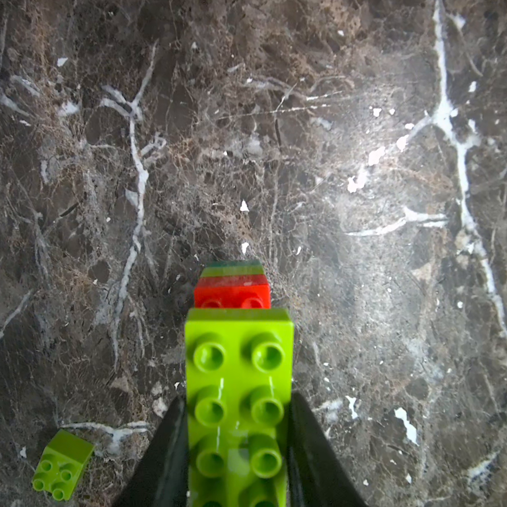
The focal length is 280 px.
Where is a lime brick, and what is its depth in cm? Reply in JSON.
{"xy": [68, 451], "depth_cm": 21.7}
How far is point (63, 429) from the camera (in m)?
0.23
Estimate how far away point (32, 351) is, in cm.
22.7
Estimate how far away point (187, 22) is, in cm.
20.0
